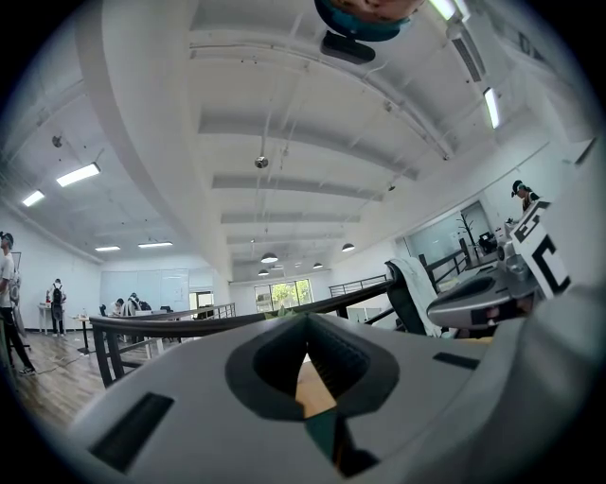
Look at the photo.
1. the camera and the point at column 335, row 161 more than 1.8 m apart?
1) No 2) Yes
2)
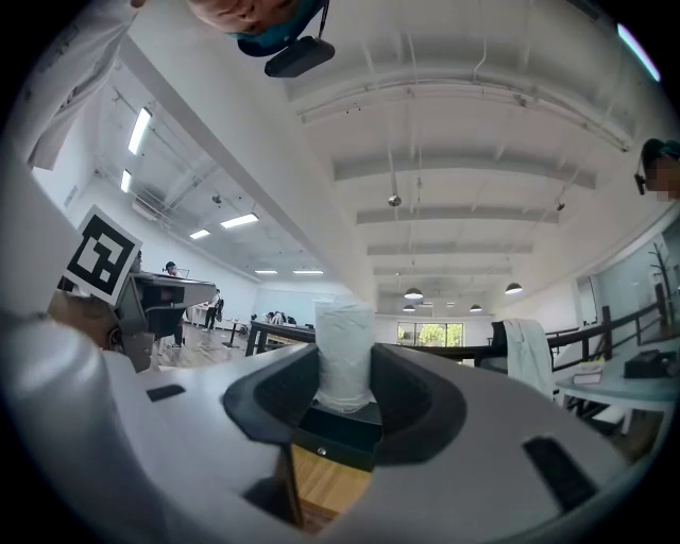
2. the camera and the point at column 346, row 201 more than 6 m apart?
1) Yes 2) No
2)
